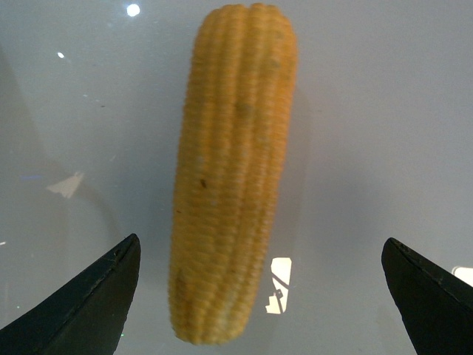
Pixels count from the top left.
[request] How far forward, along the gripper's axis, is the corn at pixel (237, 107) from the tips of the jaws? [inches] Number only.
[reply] 1.7
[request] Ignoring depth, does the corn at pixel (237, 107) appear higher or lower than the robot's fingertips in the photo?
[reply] higher
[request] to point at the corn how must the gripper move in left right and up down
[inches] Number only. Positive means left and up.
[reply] 0.3, 1.4
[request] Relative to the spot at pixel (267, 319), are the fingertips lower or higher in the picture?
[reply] higher
